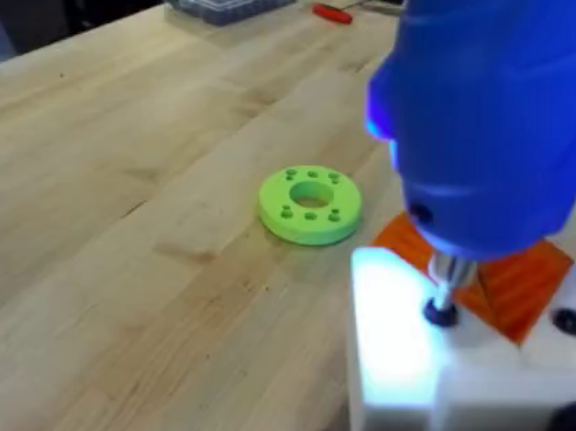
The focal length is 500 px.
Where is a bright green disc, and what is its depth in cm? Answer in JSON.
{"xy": [308, 196], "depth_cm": 44.0}
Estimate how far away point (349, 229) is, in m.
0.409
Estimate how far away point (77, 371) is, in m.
0.299
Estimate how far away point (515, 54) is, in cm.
8.5
